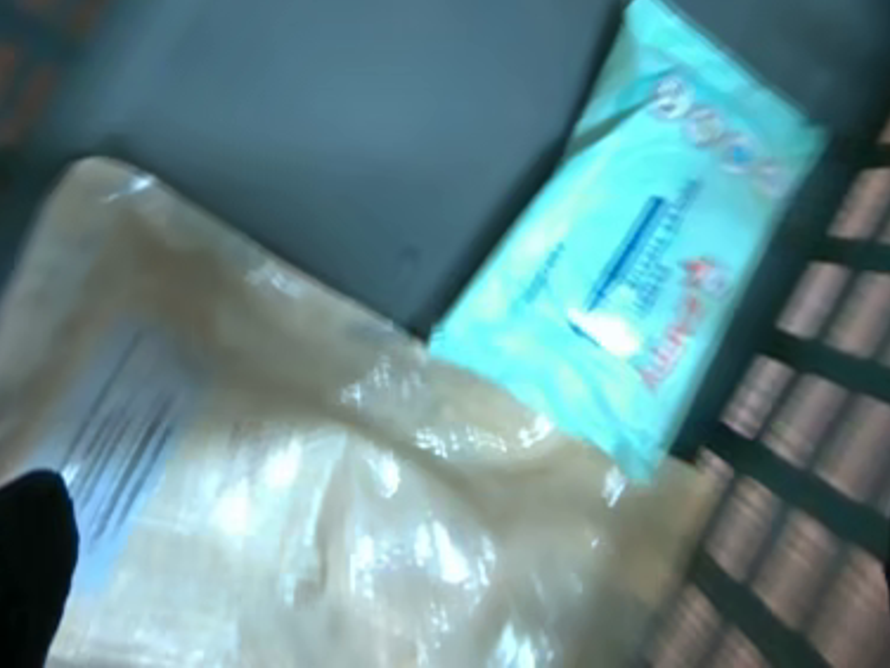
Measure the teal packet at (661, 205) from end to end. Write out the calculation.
True size: about 13.0 cm
Edges: (539, 410), (744, 66)
Size in the image = sqrt((744 - 539)^2 + (410 - 66)^2) = 400 px
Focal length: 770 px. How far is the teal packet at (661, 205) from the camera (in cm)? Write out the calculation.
Depth = focal length * true size / size in the image = 770 * 13.0 / 400 = 25.0 cm
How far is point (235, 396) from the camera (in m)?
0.223
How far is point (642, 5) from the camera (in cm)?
24.7
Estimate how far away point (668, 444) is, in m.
0.244
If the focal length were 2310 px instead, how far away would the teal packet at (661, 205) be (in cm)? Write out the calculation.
Depth = focal length * true size / size in the image = 2310 * 13.0 / 400 = 75.1 cm
